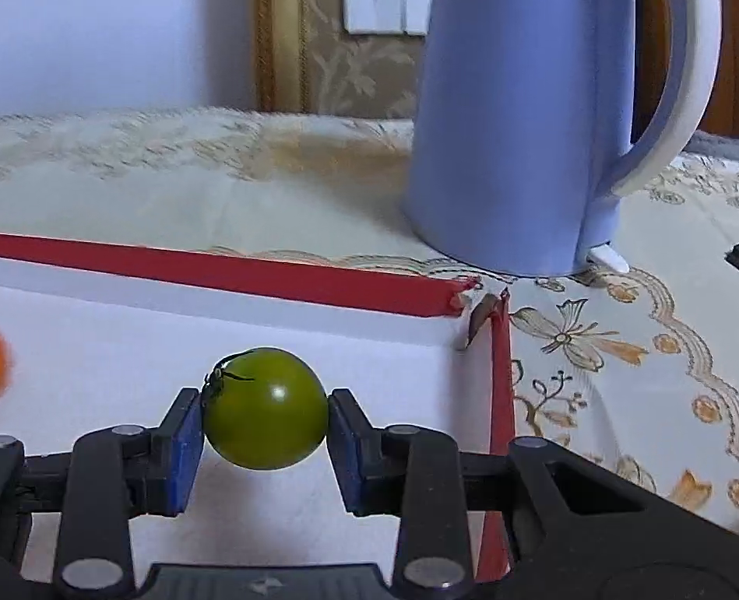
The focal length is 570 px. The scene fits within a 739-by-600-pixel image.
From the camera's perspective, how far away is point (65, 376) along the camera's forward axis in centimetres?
24.4

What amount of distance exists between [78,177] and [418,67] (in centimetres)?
56.7

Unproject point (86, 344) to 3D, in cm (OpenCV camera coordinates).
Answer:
(-13.8, 2.3, 26.3)

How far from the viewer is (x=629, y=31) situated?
0.908ft

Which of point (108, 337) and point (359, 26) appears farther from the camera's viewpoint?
point (359, 26)

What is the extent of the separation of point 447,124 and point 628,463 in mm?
213

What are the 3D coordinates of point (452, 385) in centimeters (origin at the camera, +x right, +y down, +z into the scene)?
(3.7, 3.8, 25.8)

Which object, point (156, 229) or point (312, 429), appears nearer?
point (312, 429)

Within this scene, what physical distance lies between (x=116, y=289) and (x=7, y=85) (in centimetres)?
76.5

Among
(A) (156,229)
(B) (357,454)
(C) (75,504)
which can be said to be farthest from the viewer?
(A) (156,229)

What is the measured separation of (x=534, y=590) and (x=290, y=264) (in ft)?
0.756

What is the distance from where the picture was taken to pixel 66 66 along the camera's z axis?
797 millimetres

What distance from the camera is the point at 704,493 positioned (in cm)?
21.1

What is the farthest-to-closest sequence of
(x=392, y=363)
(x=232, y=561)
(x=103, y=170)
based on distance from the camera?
(x=103, y=170), (x=392, y=363), (x=232, y=561)

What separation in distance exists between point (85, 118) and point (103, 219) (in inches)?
10.66

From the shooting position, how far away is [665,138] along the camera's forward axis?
0.876 ft

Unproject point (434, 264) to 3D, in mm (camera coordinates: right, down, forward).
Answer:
(40, -21, 355)

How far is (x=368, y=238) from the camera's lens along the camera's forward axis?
37.8 cm

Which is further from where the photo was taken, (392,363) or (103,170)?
(103,170)

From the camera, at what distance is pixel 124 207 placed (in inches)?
15.64

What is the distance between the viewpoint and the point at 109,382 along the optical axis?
0.801 feet

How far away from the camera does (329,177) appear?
0.456 meters

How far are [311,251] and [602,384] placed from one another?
189mm
